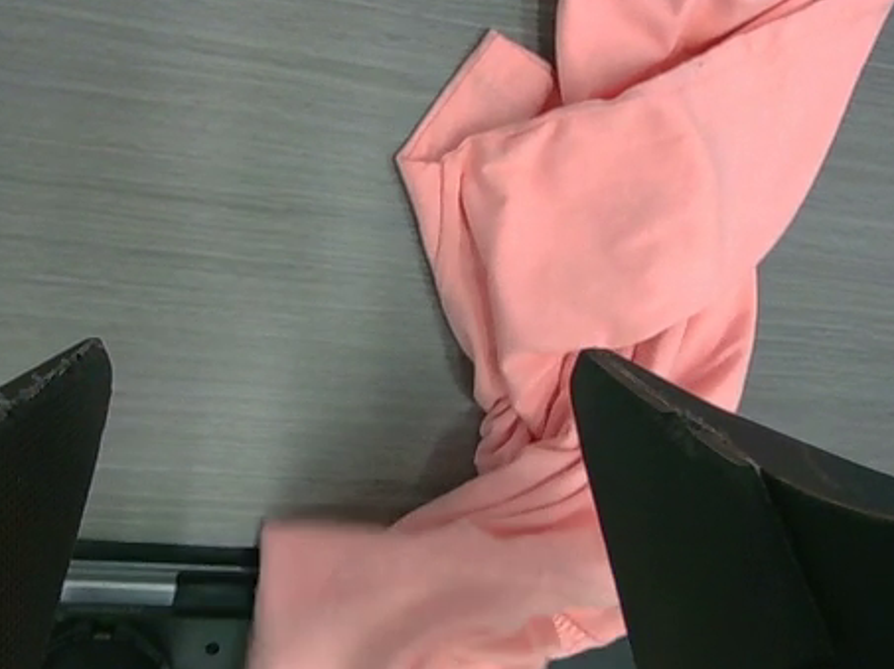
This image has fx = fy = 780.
Which direction and how far sideways to align the fingertips with the pink cloth @ (602, 198) in cm? Answer: From here, 10.8 centimeters to the right.
how much further forward from the jaw tips to the pink cloth @ (602, 198)
Measure in cm. Answer: Approx. 15.5 centimeters.
